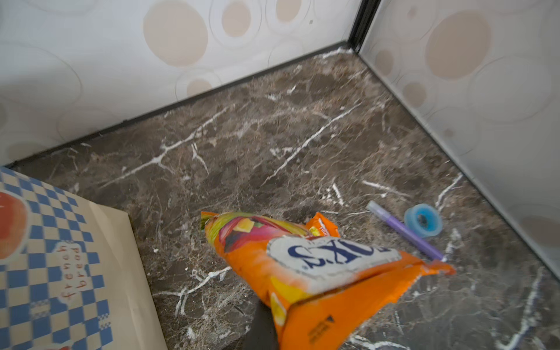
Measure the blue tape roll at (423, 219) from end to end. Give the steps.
True size ≈ 5.4 cm
Edge pixels: (409, 228), (438, 214)
Size in the image = √((438 − 409)² + (228 − 214)²) = 32 px
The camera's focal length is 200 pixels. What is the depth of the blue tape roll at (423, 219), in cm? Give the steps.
Depth = focal length × true size ÷ size in the image = 200 × 5.4 ÷ 32 = 33.8 cm
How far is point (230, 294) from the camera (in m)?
0.284
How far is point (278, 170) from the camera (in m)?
0.360
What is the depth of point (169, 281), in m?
0.288
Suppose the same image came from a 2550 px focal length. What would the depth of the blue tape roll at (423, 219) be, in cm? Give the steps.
Depth = focal length × true size ÷ size in the image = 2550 × 5.4 ÷ 32 = 430.3 cm
